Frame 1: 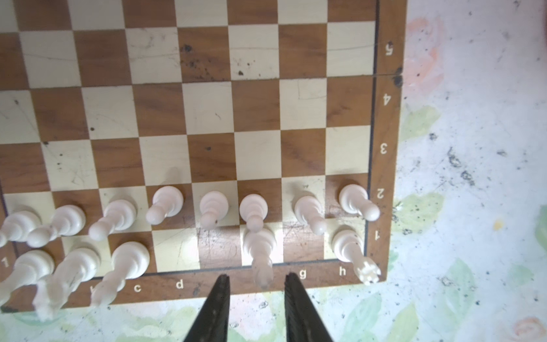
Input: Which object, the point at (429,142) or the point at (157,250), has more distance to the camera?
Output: The point at (429,142).
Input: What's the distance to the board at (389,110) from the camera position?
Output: 12.7 centimetres.
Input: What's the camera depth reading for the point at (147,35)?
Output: 10.4 centimetres.
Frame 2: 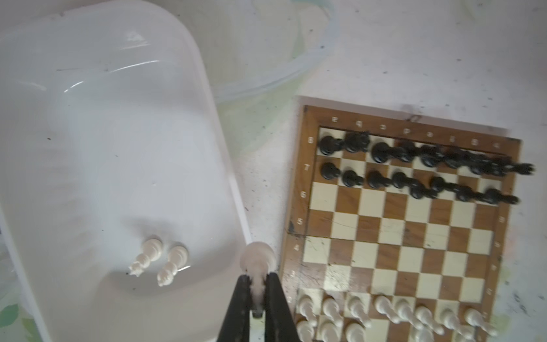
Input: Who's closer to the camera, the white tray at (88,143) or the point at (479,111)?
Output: The white tray at (88,143).
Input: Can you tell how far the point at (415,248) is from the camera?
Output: 24.5 centimetres.
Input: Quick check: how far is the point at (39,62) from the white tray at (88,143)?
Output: 6.9 centimetres.
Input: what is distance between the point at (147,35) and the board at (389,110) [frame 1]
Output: 13.3 centimetres.
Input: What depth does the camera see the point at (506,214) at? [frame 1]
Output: 16.9 centimetres.
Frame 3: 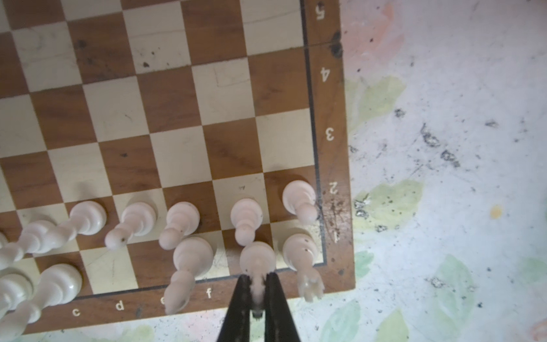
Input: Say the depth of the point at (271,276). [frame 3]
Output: 9.2 centimetres.
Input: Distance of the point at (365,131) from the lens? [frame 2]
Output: 22.6 centimetres.
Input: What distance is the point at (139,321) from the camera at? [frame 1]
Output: 15.4 centimetres.
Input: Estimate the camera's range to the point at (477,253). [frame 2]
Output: 25.7 centimetres.
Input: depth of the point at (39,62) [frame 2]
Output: 15.9 centimetres.
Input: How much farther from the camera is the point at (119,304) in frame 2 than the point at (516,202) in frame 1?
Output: 3.9 centimetres.
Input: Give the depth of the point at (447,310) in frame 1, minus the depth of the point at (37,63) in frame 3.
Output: 9.0 centimetres.
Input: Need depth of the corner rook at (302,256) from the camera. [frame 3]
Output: 10.6 centimetres.
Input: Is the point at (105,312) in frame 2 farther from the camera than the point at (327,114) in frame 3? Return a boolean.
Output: True
